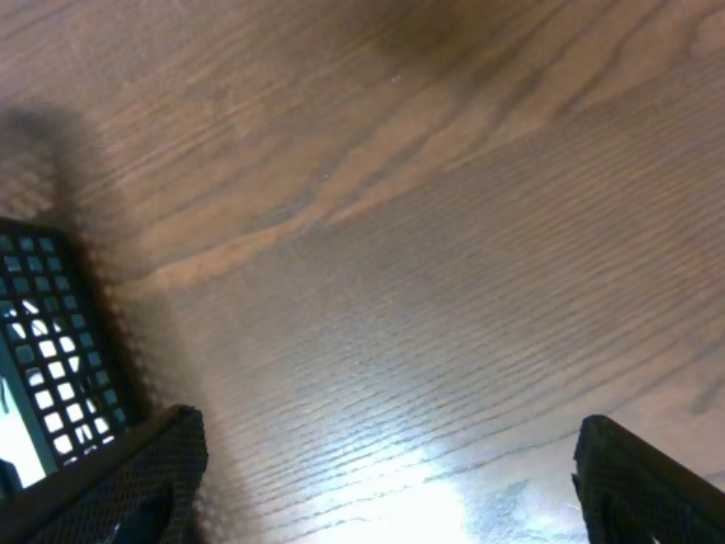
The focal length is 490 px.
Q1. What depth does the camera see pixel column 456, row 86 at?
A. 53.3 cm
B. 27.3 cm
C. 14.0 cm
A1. B. 27.3 cm

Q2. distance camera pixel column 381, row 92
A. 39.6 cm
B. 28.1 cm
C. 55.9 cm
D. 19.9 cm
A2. B. 28.1 cm

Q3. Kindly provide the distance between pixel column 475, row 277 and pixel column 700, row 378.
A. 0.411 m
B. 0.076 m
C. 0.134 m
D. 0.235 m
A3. C. 0.134 m

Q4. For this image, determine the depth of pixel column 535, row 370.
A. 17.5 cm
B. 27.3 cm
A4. B. 27.3 cm

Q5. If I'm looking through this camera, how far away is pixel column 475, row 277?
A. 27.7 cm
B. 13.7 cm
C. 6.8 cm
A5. A. 27.7 cm

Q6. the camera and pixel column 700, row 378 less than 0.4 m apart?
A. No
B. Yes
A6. B. Yes

